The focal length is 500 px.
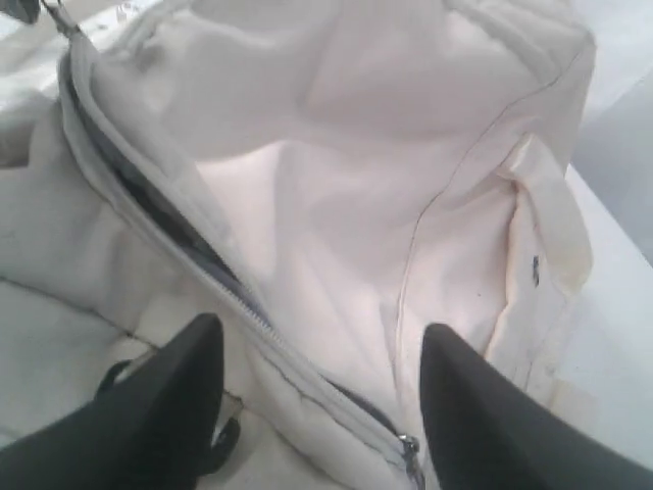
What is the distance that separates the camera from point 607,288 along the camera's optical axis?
0.52 metres

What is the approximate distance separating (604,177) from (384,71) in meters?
0.50

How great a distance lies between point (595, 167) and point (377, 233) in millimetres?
484

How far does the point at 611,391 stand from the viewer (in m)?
0.45

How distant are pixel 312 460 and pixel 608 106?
2.002ft

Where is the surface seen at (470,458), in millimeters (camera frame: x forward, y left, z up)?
(88, -25, -41)

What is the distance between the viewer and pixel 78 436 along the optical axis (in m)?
0.07

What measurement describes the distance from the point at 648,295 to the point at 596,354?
131 millimetres

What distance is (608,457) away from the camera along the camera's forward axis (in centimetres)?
7.0

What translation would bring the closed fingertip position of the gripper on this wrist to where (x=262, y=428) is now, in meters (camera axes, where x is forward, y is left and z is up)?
(0.126, 0.030, -0.067)

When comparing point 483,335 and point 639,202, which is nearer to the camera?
point 483,335

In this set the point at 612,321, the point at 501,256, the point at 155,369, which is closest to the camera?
the point at 155,369

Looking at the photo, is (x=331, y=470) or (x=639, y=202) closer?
(x=331, y=470)

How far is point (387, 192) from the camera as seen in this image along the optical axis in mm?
338

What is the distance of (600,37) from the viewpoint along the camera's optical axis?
0.64m

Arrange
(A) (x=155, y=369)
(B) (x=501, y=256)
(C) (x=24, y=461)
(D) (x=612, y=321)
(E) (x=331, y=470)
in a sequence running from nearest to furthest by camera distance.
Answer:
(C) (x=24, y=461) → (A) (x=155, y=369) → (E) (x=331, y=470) → (B) (x=501, y=256) → (D) (x=612, y=321)

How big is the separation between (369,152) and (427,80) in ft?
0.19

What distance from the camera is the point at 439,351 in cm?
10.4

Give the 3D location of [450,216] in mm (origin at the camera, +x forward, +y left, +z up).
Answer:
(357, -89, 5)

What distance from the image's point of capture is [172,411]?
0.272 feet

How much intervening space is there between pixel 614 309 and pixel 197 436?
51.8 cm

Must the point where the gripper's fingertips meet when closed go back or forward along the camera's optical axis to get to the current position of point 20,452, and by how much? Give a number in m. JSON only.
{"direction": "back", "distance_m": 0.056}

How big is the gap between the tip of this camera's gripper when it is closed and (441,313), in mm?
215

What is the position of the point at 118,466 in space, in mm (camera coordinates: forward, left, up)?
(62, 25, -29)

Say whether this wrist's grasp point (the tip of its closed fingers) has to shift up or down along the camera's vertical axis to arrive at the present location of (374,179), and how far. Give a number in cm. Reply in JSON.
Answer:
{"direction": "up", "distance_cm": 6.2}

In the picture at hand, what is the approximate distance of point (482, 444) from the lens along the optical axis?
82mm

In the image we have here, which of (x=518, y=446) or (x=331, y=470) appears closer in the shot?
(x=518, y=446)
